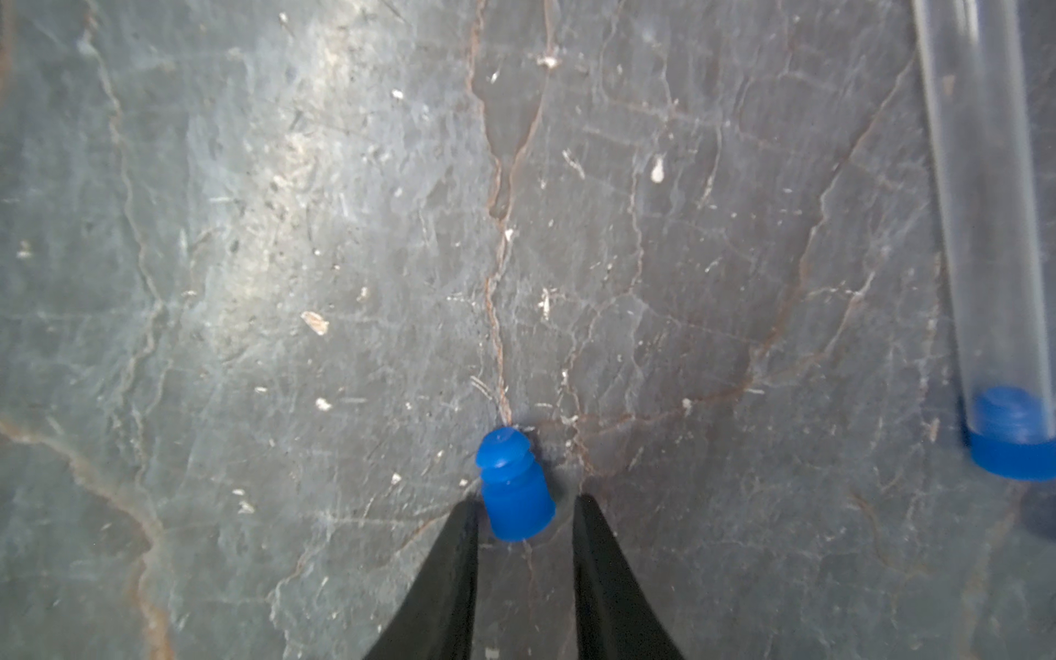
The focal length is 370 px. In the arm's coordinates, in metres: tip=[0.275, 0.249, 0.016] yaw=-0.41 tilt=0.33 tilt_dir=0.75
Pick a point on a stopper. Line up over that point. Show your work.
Stopper: pixel (512, 485)
Going straight down, the gripper lands at: (522, 530)
Gap right in the image ≈ -0.003 m
Gap up in the image ≈ 0.014 m
Image right, in the arm's axes = (cos(yaw), sin(yaw)) = (cos(-0.41), sin(-0.41)) = (0.917, -0.399)
Image up, in the arm's axes = (-sin(yaw), cos(yaw)) = (0.399, 0.917)
Move = gap right × image right + gap up × image up = -0.003 × (0.917, -0.399) + 0.014 × (0.399, 0.917) = (0.003, 0.014) m
Goal = tip + move = (0.275, 0.249) + (0.003, 0.014) = (0.278, 0.263) m
Distance to move = √(0.003² + 0.014²) = 0.014 m
Lined up before the move (within 0.02 m)? 0.014 < 0.02, so yes
